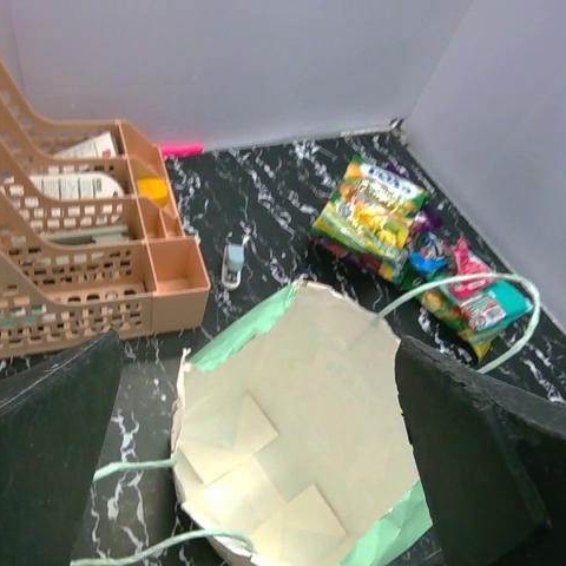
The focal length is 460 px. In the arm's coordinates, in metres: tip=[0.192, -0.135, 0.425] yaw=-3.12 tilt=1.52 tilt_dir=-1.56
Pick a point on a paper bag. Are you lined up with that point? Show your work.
Paper bag: at (291, 448)
Spot straight below the gripper: (164, 540)
Gap right in the picture ≈ 0.135 m
Gap up in the picture ≈ 0.103 m
Picture right, in the arm's axes = (cos(yaw), sin(yaw)) = (cos(-3.12), sin(-3.12)) = (-1.000, -0.022)
Picture up, in the arm's axes = (-sin(yaw), cos(yaw)) = (0.022, -1.000)
Move = gap right × picture right + gap up × picture up = 0.135 × (-1.000, -0.022) + 0.103 × (0.022, -1.000) = (-0.133, -0.106) m
Goal = tip + move = (0.192, -0.135) + (-0.133, -0.106) = (0.059, -0.241) m
Distance to move = √((-0.133)² + (-0.106)²) = 0.170 m
Lined up (within 0.02 m)? 0.170 ≥ 0.02, so no
